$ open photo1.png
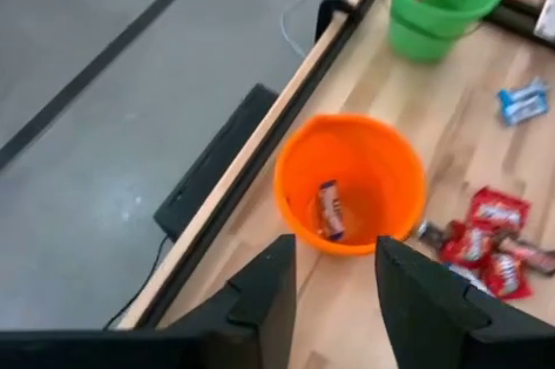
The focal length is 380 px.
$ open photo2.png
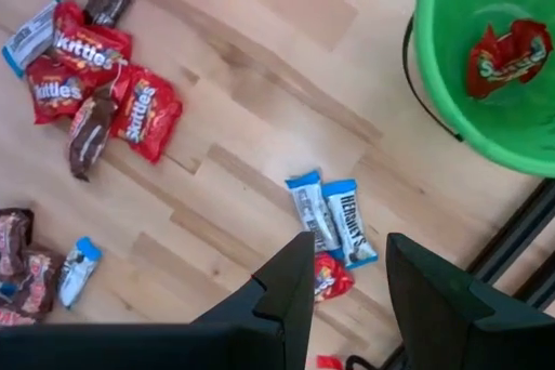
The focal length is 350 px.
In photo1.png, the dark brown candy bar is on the right.
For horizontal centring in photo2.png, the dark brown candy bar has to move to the right.
